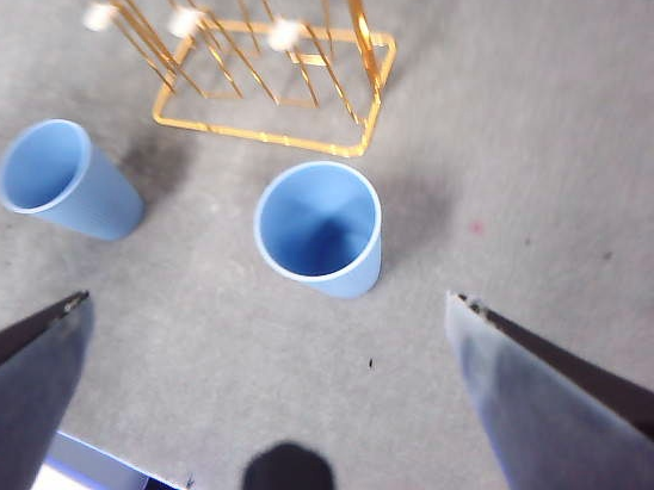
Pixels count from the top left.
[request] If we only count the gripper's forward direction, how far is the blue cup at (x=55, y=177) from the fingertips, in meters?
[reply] 0.351 m
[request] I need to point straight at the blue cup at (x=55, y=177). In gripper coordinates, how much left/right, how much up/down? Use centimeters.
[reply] left 20.5 cm, then down 8.4 cm
